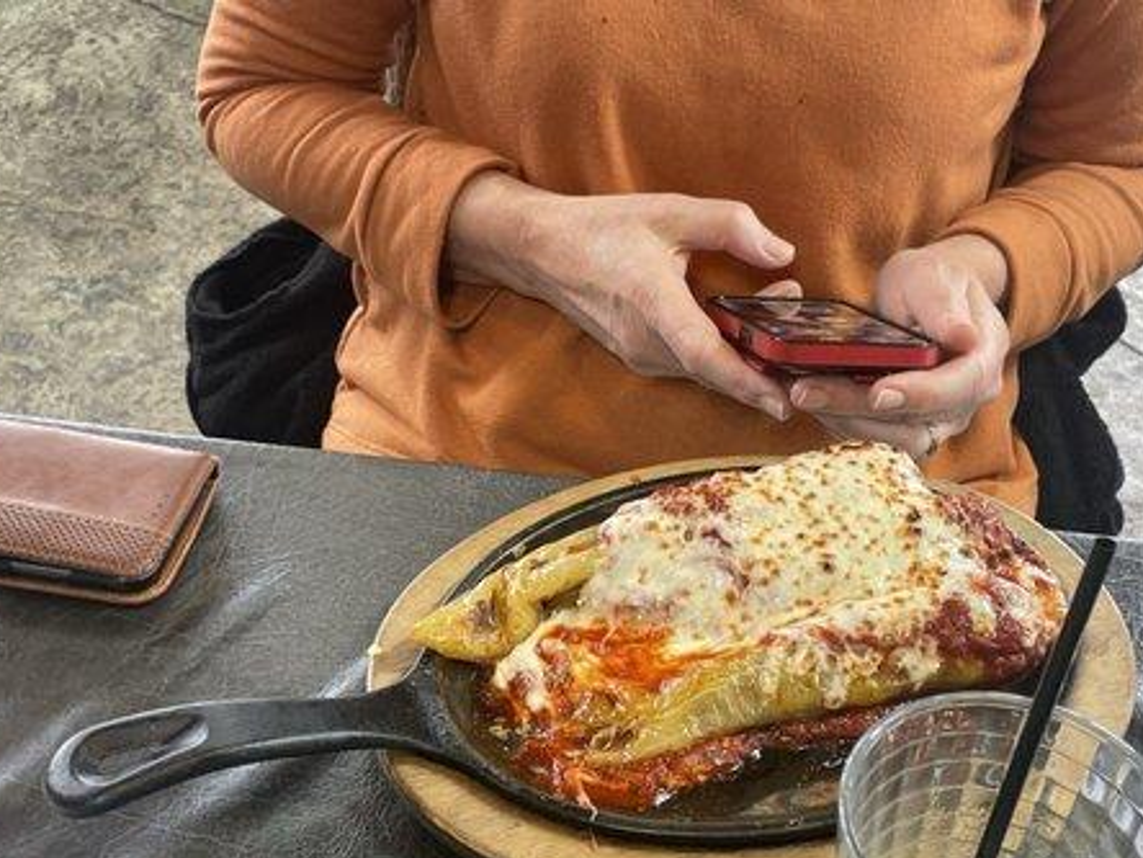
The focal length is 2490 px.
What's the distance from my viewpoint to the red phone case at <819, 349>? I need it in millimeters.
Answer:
1087 millimeters.
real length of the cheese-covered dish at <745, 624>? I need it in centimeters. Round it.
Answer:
Maybe 25 centimeters.
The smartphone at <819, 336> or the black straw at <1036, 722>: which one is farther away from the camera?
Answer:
My answer is the smartphone.
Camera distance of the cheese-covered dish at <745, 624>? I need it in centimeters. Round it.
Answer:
104 centimeters or so.
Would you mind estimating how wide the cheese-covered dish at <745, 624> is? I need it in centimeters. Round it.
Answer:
Close to 12 centimeters.
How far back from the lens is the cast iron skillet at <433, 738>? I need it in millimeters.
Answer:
Depth: 997 millimeters.
